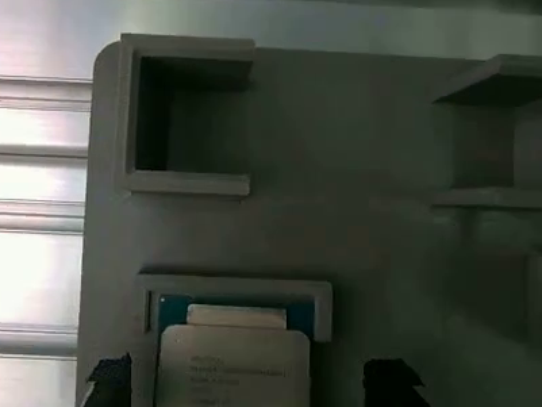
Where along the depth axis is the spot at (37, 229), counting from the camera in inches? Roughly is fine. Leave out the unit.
7
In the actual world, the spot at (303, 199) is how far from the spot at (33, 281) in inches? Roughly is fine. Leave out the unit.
4
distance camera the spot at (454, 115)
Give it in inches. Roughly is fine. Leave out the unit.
7
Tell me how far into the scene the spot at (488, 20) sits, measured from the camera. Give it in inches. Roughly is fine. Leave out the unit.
7
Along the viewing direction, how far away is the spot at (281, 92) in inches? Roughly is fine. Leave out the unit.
7
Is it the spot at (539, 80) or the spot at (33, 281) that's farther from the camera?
spot at (33, 281)
